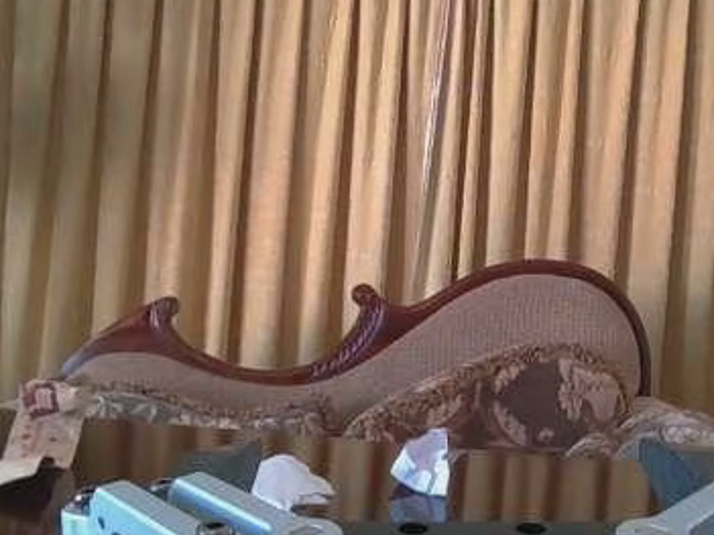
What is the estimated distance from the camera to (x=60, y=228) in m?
2.893

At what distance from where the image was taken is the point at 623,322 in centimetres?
216.6

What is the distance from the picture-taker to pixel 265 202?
9.199 feet

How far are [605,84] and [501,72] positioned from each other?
0.370 meters

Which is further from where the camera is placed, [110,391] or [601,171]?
[601,171]

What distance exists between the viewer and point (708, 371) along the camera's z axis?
2.721 m

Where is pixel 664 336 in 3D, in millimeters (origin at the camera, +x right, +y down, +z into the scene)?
(1081, 244, 2730)

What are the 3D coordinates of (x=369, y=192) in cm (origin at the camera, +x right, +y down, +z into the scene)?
(4.5, -26.1, 276.4)

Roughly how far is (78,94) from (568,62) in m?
1.730

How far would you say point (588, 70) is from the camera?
2.776m

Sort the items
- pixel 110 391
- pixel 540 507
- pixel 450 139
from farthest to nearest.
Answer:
pixel 450 139 > pixel 110 391 > pixel 540 507

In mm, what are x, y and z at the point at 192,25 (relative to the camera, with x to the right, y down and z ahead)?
(-576, -853, 2844)

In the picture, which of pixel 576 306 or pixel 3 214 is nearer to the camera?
pixel 576 306

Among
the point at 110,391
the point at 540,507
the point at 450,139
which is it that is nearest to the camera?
the point at 540,507

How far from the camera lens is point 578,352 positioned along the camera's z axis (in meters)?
1.958

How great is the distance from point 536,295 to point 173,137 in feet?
4.658

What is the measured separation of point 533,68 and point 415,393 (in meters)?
1.370

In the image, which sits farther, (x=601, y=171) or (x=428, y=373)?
(x=601, y=171)

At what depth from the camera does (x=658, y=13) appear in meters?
2.740

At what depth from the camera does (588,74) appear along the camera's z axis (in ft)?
9.110

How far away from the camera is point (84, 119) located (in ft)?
9.433

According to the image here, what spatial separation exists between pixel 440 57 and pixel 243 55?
689mm

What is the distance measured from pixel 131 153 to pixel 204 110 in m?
0.300
